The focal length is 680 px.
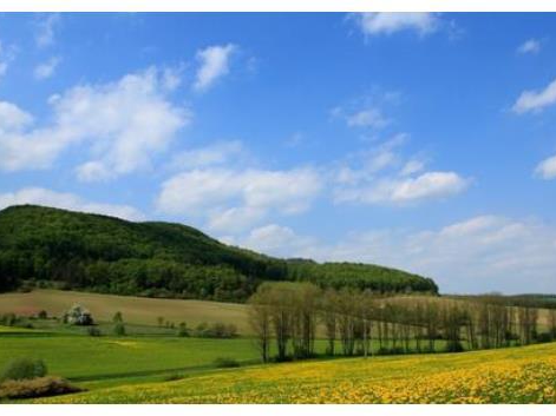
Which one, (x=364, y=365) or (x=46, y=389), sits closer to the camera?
(x=46, y=389)

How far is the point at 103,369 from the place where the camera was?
67.9 meters

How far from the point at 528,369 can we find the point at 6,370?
39.7 m

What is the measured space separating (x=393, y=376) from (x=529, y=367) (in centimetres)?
879

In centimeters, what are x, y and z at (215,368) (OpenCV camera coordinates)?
(-638, 1640, 6955)

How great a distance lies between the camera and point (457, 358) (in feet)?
166

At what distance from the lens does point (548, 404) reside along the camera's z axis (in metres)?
15.2

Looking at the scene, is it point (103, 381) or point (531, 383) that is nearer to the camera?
point (531, 383)

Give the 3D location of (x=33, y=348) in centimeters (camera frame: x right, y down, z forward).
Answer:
(-2842, 1635, 7978)

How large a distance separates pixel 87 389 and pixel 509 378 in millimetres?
35548

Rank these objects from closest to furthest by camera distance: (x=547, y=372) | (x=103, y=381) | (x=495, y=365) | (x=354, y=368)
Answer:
1. (x=547, y=372)
2. (x=495, y=365)
3. (x=354, y=368)
4. (x=103, y=381)

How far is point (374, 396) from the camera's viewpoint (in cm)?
1942

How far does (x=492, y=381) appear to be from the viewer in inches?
800

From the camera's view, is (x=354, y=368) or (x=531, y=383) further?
(x=354, y=368)

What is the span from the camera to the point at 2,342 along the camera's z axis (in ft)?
264

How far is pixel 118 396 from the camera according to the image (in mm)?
32130

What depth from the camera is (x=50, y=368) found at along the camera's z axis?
67.6 metres

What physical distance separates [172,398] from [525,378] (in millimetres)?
14278

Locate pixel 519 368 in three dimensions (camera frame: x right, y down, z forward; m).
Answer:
(8.85, 5.87, 24.63)

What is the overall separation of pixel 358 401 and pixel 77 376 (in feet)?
164

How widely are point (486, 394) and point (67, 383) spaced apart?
32.8m

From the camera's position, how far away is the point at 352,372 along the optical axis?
40216mm

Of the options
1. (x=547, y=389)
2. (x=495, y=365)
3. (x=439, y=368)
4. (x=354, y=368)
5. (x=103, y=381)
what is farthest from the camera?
(x=103, y=381)
